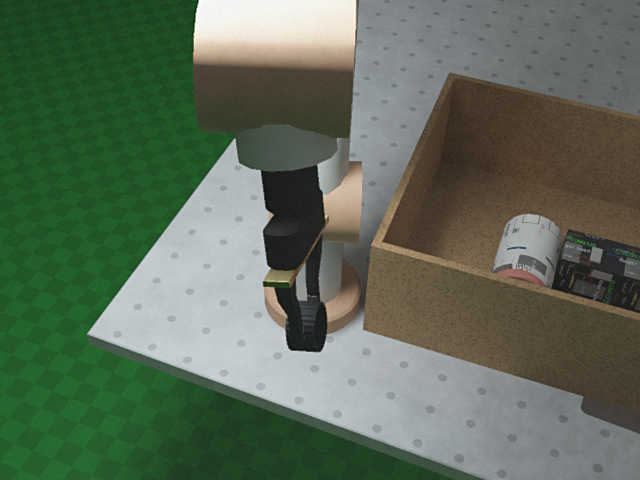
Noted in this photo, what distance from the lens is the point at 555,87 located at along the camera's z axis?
1.640 m

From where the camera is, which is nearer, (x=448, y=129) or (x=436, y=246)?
(x=436, y=246)

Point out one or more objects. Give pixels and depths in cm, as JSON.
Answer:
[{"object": "cap", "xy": [309, 327], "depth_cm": 74.7}]

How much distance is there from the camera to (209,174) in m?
1.446

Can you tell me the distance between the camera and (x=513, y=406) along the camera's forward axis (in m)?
1.149

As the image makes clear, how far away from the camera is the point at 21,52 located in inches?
122.20

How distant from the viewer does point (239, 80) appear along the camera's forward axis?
62.4 centimetres

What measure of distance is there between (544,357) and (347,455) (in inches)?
38.71

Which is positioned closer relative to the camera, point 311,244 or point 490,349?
point 311,244

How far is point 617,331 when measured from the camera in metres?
1.061

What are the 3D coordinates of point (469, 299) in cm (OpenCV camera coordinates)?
(18.8, 7.5, 111.3)

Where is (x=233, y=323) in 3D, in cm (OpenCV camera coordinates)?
(-12.1, 11.6, 123.2)

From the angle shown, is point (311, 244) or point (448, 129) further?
point (448, 129)

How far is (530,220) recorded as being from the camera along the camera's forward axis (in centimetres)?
126.7

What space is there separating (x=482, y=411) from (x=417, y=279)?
193mm

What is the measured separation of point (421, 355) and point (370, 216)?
0.275m

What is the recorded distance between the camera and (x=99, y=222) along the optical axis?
253.1cm

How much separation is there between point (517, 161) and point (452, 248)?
20.4 centimetres
